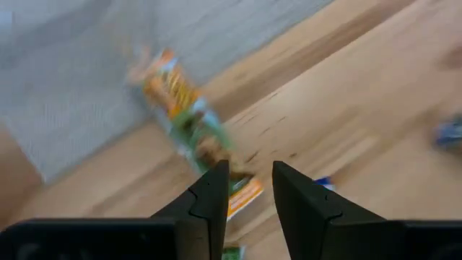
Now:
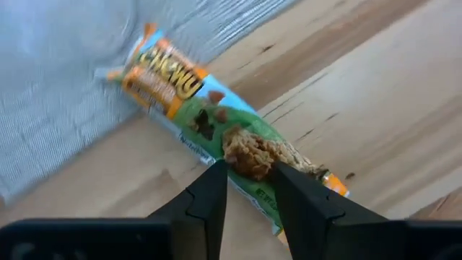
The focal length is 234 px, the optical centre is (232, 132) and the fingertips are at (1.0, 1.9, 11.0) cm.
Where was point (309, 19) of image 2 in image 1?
[269, 58]
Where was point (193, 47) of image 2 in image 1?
[193, 74]
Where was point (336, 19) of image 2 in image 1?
[284, 59]
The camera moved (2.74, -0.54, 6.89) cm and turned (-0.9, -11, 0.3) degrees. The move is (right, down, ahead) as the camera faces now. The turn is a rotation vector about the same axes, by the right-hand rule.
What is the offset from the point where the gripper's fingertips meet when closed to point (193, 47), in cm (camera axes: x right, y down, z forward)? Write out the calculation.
Same point in image 1: (193, 74)
Lens distortion: small
Corrected for the turn = (193, 74) rotated by (0.9, 11, -0.3) degrees = (238, 71)
Parallax in x = 238 - 193 = 45 px
Pixels from centre = 238 - 232 = 6 px
Depth = (focal length × move right - pixels from centre × move ahead) / parallax = (234 × 2.74 - 6 × 6.89) / 45 = (641.16 - 41.34) / 45 = 599.82 / 45 = 13.3 cm
Right of the camera = (x - centre x) × depth / focal length = (193 - 232) × 13.3 / 234 = -2.2 cm
Down from the camera = (y - centre y) × depth / focal length = (47 - 132) × 13.3 / 234 = -4.8 cm
From the fingertips = (right, down, depth) - fingertips = (-2.2, -4.8, 13.3) - (1.0, 1.9, 11.0) = (-3.2, -6.7, 2.3) cm
Would closing now pinch that exact spot? no
